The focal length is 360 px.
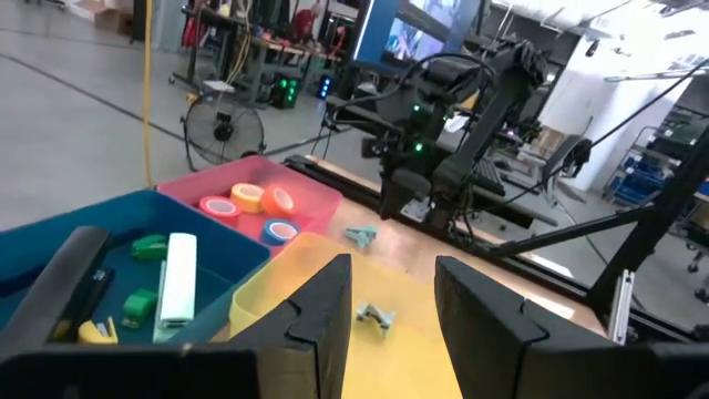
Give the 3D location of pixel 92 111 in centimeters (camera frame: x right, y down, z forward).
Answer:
(-214.9, -74.8, 288.0)

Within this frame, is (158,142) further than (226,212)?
Yes

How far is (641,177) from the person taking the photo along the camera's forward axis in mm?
4694

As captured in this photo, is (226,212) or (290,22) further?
(290,22)

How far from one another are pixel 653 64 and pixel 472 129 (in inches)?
215.79

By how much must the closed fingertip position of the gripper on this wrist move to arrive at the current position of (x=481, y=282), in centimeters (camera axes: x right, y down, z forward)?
(1.9, -0.1, -2.5)

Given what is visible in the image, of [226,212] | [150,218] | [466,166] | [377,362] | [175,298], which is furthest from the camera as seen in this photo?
[466,166]

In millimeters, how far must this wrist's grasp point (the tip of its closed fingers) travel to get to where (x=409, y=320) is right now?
396

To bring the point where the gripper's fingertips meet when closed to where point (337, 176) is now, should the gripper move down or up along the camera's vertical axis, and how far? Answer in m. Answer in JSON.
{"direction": "up", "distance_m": 0.084}

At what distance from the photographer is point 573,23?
15.714ft

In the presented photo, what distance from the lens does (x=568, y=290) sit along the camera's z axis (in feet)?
2.415

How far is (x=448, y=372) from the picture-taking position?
0.429 meters

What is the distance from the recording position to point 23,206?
1656 mm

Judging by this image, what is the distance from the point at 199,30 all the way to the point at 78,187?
2864 mm

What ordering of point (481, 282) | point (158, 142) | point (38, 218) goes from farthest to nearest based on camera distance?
point (158, 142)
point (38, 218)
point (481, 282)

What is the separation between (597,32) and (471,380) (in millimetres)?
6082

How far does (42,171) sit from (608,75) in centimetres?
605.5

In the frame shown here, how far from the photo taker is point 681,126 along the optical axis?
4.454 meters

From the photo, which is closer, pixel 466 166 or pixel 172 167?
pixel 466 166

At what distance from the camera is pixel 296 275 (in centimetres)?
49.2

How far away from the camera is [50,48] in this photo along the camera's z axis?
12.826ft

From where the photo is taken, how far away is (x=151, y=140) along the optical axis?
2.800 metres

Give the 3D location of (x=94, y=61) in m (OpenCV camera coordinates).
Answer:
(-2.978, -1.612, 4.025)

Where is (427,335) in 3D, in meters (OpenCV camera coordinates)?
(0.092, 0.174, 0.472)

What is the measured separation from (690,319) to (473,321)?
12.993 feet

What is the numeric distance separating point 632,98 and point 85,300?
611.1cm

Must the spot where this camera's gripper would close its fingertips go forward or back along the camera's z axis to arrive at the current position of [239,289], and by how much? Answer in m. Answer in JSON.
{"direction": "forward", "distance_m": 0.227}
